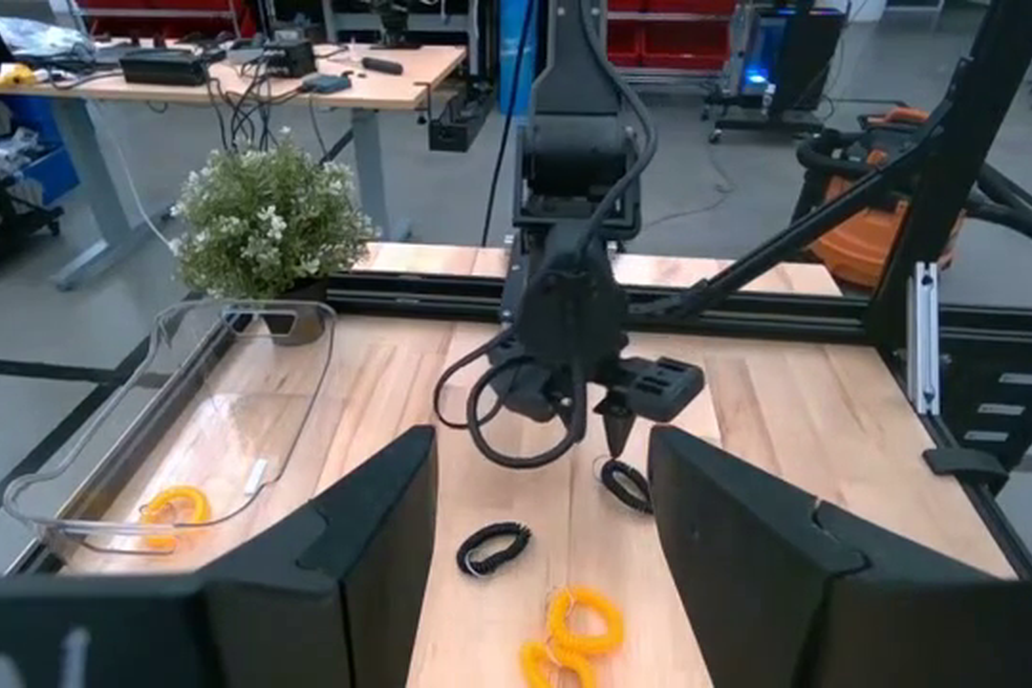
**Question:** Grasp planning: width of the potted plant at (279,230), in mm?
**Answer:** 183 mm

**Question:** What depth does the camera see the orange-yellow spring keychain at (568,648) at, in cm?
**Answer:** 41 cm

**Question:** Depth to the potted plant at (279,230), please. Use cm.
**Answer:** 57 cm

